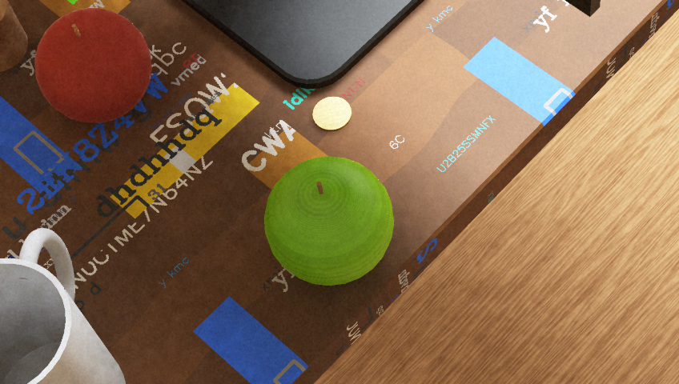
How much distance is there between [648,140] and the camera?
188.1 centimetres

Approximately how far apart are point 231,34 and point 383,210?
0.189m

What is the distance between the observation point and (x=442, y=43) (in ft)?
2.877

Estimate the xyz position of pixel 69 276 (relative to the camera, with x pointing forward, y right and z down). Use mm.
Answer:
(786, -154, 48)

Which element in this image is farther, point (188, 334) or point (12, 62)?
point (12, 62)

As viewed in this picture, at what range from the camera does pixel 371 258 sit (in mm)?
768

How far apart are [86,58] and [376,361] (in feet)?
3.330

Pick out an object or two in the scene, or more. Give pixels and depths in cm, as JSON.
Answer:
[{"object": "mug", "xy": [45, 322], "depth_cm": 77.9}]

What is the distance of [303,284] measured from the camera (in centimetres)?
80.8

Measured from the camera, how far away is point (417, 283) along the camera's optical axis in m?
1.820

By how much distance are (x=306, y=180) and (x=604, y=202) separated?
44.96 inches

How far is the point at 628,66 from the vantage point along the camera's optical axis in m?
1.941

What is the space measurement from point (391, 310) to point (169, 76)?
37.86 inches

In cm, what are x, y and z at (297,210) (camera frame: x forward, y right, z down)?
(75.7, -2.3, 1.0)

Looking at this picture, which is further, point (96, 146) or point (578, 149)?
point (578, 149)

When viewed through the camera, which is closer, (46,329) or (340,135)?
(46,329)

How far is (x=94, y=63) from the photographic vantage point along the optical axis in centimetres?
82.6

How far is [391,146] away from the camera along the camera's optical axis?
0.846 m
